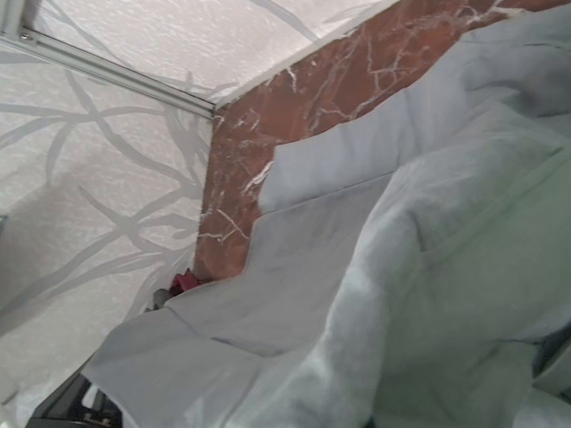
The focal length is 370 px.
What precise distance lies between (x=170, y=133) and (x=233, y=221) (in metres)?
0.307

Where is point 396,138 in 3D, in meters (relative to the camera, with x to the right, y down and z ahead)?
(0.133, -0.084, 0.419)

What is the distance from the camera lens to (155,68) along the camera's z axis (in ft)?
2.617

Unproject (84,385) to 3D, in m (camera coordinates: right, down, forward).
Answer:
(-0.182, 0.146, 0.381)

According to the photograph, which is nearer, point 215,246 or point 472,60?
point 472,60

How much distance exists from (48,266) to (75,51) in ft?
1.288

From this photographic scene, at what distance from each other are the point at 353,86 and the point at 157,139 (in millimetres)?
531

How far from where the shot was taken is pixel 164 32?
0.673 meters

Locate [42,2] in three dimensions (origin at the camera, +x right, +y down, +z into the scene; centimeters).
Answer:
(-40.2, -33.4, 63.9)

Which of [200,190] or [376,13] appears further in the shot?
[200,190]

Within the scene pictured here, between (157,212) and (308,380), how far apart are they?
832 mm

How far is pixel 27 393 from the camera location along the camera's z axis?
72.8cm

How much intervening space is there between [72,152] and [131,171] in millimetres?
110

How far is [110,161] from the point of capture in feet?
2.679

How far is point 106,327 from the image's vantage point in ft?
2.632

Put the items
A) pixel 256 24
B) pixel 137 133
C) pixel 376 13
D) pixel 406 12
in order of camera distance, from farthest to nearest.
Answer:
pixel 137 133
pixel 256 24
pixel 376 13
pixel 406 12

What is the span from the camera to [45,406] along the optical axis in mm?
375

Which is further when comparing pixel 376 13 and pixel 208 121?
pixel 208 121

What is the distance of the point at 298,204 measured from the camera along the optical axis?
55.8 centimetres

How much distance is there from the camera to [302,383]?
89 millimetres

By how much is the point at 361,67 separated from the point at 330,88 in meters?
0.066

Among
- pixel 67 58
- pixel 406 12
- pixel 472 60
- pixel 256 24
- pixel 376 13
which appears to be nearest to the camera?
pixel 472 60

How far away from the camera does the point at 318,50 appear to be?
1.944 ft
